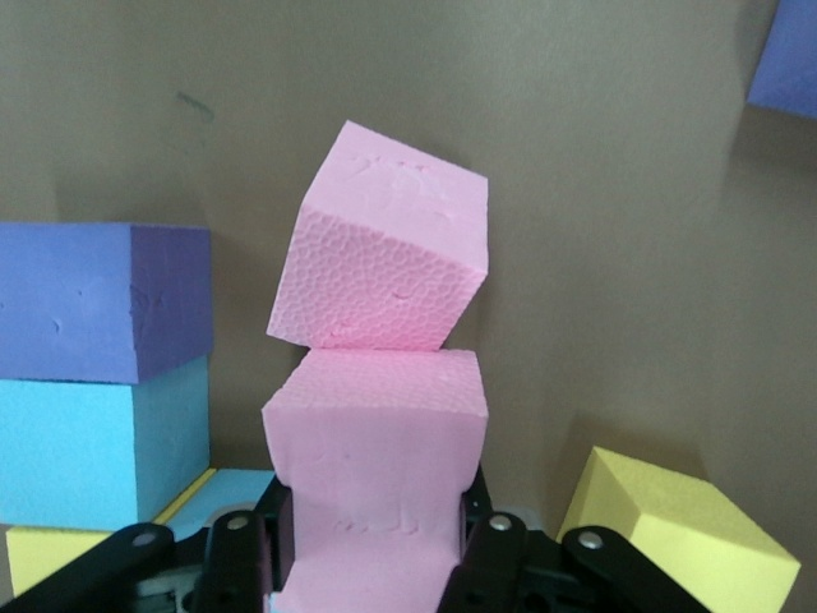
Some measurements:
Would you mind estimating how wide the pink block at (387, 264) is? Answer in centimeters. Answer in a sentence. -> A grasp on the pink block at (387, 264) requires a jaw opening of about 5.7 centimetres.
